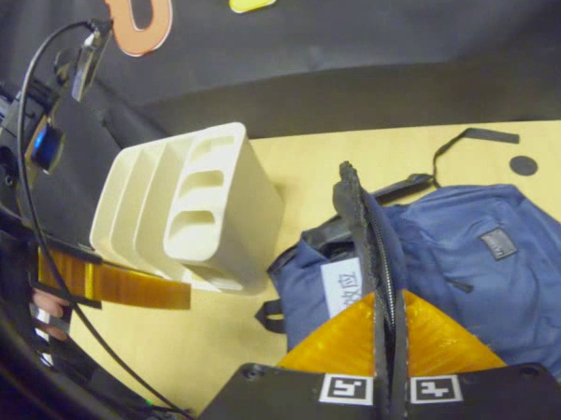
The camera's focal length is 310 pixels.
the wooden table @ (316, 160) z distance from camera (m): 0.690
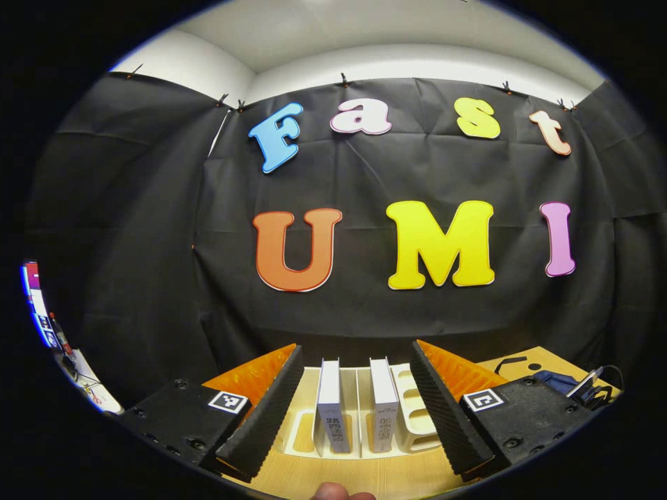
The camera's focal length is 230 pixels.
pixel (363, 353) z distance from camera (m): 0.587
